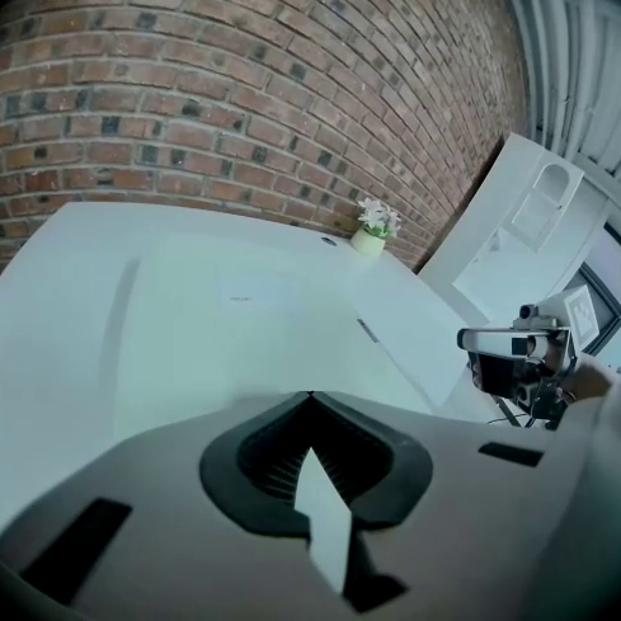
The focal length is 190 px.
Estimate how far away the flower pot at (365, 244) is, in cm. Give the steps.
True size ≈ 12.0 cm
Edges: (354, 236), (381, 252)
Apparent size = √((381 - 354)² + (252 - 236)²) = 31 px
Distance from the camera = focal length · true size / apparent size = 190 · 12.0 / 31 = 73.5 cm
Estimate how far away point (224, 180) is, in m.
0.421
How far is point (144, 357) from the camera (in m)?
0.147
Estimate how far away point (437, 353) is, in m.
0.399
